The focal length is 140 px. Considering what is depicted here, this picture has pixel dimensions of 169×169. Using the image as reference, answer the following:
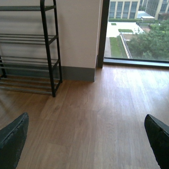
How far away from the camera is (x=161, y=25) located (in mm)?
1278

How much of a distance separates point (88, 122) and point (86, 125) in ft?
0.079

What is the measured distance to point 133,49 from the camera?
4.600 ft

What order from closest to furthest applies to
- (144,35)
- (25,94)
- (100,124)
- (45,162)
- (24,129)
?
(24,129) < (45,162) < (100,124) < (25,94) < (144,35)

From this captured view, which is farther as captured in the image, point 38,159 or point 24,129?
point 38,159

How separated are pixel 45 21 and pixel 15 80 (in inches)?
25.19

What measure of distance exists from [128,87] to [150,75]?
0.317m

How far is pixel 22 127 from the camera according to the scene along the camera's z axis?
8.5 centimetres

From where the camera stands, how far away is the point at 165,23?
1269 mm

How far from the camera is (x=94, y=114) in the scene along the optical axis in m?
0.816

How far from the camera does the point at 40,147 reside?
2.043 feet

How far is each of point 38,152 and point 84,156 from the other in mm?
206

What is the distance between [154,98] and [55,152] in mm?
738

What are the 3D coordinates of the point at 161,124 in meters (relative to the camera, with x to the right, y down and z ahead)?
(0.047, 0.025, 0.088)

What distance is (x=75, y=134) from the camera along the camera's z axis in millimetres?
694

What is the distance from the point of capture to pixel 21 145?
0.084 meters

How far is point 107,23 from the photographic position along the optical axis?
1169 millimetres

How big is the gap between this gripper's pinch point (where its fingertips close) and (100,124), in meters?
0.688

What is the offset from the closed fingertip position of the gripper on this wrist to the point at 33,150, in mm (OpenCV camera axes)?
(-231, 273, 512)

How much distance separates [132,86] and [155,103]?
0.700 feet

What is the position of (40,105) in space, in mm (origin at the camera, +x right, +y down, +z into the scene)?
(-279, 134, 860)

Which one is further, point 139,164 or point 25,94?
point 25,94

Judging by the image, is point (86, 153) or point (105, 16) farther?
point (105, 16)

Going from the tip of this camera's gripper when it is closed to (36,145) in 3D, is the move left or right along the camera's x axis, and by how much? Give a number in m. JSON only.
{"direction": "left", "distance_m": 0.224}

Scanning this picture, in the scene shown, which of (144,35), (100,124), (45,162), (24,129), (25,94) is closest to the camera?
(24,129)

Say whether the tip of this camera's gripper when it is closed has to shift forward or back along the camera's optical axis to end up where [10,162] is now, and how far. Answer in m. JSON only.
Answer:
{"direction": "back", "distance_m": 0.027}

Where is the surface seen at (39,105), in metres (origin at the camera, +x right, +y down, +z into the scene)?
(-0.286, 0.130, 0.866)
